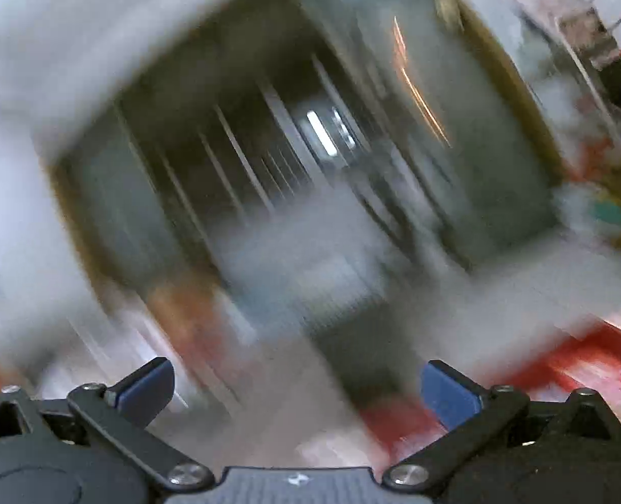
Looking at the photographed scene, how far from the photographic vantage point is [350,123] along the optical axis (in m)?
2.191

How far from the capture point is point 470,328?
1325mm

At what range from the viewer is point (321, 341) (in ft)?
3.260

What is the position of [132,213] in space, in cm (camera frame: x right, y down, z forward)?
(-123.0, -27.8, 241.9)

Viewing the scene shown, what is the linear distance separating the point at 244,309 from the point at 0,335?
1397 millimetres

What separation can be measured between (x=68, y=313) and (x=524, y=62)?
264.5cm

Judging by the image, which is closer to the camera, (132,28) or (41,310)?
(41,310)

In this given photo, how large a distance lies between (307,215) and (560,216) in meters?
1.549

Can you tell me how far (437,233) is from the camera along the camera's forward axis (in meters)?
2.248

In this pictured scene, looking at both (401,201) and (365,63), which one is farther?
(401,201)

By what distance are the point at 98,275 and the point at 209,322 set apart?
5.148ft

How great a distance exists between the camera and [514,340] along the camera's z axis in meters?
1.052

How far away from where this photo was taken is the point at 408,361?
1345mm

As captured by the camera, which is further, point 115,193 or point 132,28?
point 115,193

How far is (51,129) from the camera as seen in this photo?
2.242m

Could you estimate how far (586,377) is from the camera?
0.789 ft

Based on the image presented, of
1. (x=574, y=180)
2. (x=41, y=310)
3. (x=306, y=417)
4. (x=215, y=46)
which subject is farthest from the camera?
(x=215, y=46)

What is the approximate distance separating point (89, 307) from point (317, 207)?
1641 millimetres

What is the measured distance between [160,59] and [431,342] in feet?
8.117

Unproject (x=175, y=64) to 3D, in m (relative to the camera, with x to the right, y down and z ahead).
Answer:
(-0.920, -1.325, 2.287)

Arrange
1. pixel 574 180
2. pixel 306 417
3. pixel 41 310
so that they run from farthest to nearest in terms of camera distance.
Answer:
pixel 41 310
pixel 574 180
pixel 306 417

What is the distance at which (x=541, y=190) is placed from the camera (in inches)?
67.99

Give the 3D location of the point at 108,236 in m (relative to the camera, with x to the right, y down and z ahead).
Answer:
(-1.451, -0.130, 2.457)
